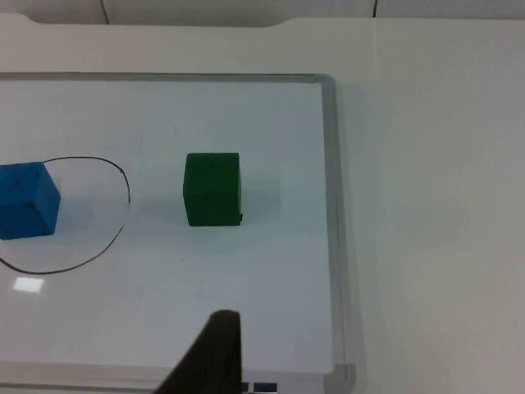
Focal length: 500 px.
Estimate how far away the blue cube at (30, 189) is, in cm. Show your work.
Actual span ~ 6.7 cm
Edge pixels: (30, 162), (30, 236)
Apparent span = 236 - 162 = 74 px
Depth = focal length * actual span / apparent span = 500 * 6.7 / 74 = 45.3 cm
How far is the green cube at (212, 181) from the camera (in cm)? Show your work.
Actual span ~ 6.7 cm
Edge pixels: (212, 153), (212, 225)
Apparent span = 225 - 153 = 72 px
Depth = focal length * actual span / apparent span = 500 * 6.7 / 72 = 46.5 cm
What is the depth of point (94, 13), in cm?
74.7
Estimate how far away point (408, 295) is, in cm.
42.1
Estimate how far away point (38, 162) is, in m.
0.458
